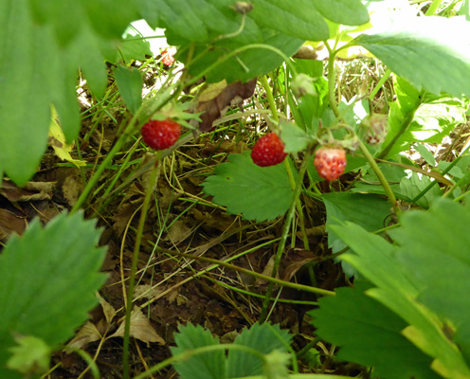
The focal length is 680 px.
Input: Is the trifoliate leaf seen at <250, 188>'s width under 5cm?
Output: Yes.
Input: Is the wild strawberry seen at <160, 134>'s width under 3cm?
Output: Yes.
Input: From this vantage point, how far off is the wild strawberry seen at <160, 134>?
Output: Roughly 20.4cm from the viewpoint.
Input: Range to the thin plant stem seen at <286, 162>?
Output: About 25.8cm from the camera.
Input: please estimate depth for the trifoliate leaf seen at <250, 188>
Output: Close to 27.3cm.
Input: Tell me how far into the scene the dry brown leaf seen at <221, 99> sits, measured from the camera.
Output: It's 25.0cm away.
